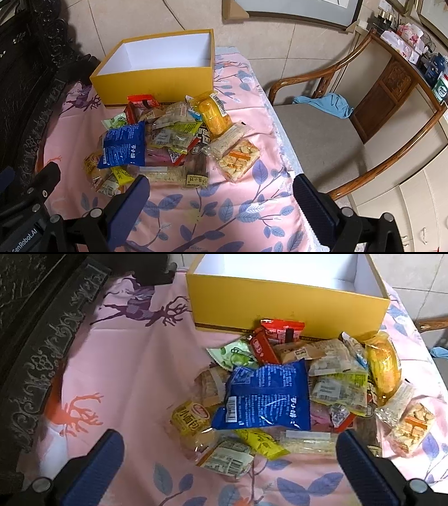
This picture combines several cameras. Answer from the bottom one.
What's the actual width across the blue snack bag at [267, 401] in cm?
roughly 10 centimeters
The blue snack bag at [267, 401] — depth in cm?
roughly 29 centimeters
